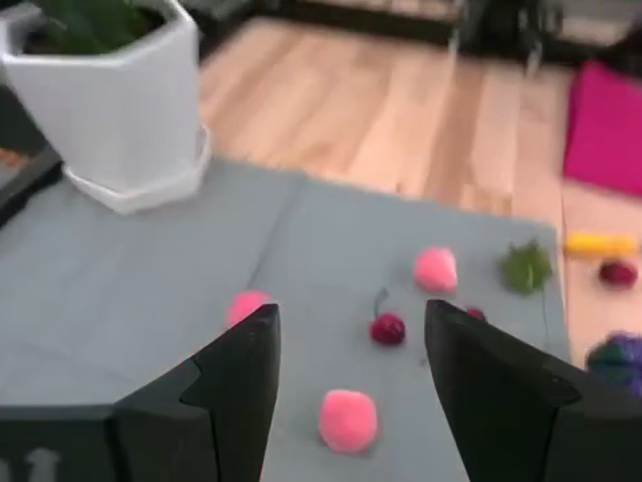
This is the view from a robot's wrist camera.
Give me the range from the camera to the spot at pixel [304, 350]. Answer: 11.5 inches
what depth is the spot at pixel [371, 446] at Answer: 9.9 inches
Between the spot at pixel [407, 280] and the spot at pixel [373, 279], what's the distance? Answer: 1.0 inches
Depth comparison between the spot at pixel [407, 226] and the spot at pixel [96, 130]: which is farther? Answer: the spot at pixel [407, 226]
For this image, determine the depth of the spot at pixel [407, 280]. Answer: 13.2 inches
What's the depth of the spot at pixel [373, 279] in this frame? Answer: 13.2 inches
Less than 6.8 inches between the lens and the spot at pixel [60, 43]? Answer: no
